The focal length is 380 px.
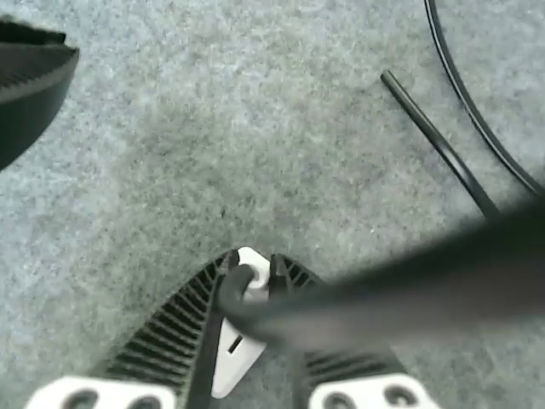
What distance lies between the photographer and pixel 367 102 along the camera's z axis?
184 millimetres

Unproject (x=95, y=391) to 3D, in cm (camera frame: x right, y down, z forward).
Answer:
(-3.4, 3.5, 7.1)

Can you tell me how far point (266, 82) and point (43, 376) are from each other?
0.16 m

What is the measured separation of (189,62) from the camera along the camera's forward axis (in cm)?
19.3

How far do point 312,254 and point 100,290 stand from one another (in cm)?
9.2

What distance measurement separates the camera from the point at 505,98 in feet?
0.60

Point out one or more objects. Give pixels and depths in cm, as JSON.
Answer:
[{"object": "held socket", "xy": [231, 345], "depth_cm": 14.1}]

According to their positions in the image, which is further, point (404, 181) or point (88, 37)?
point (88, 37)

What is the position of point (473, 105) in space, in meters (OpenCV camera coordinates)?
(0.090, -0.047, 0.180)

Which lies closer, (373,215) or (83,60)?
(373,215)

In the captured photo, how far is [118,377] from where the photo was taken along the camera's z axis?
0.253ft

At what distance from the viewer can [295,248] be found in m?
0.17

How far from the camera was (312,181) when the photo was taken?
0.573 ft

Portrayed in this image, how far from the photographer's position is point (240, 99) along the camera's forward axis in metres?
0.19

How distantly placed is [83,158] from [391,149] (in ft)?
0.47

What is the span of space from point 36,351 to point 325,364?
13.6 centimetres

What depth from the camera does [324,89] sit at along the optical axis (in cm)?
18.7

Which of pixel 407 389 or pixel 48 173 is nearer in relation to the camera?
pixel 407 389
